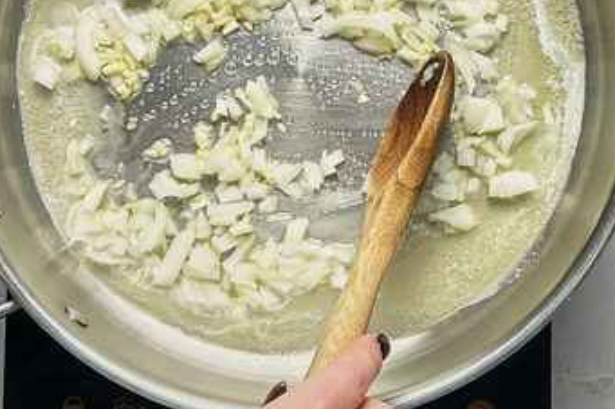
Find out if the wooden spoon handle at (365,276) is farther than 87 centimeters from the camera
=> no
Under 33 centimeters from the camera, the wooden spoon?
=> no
distance camera point (513,161)
(in centimetres) Tell me briefly.
=> 63.9 centimeters, roughly.
